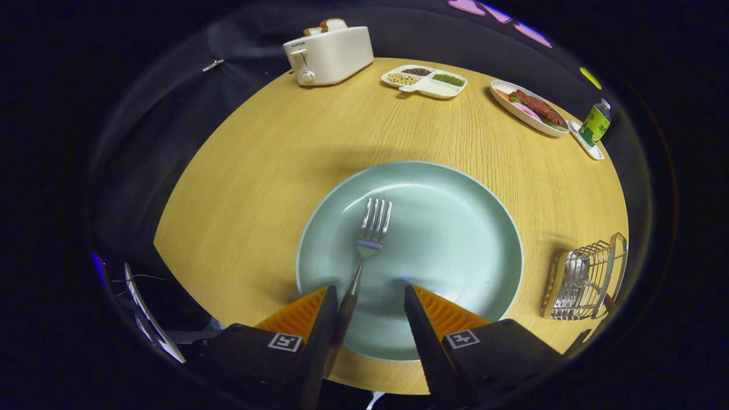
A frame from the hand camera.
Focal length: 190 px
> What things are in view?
A toaster with bread, a divided dish, a dish of food, a bottle with a green label, a wire rack, and a fork on a green plate, all on a wooden table.
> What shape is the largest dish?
Round
> What's the range from the camera to the pale green plate at (460, 229)?
17.1 cm
> Depth estimate for the round wooden table at (272, 170), please.
25.1 cm
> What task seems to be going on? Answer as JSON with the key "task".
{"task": "handling a fork on a plate with a gripper"}
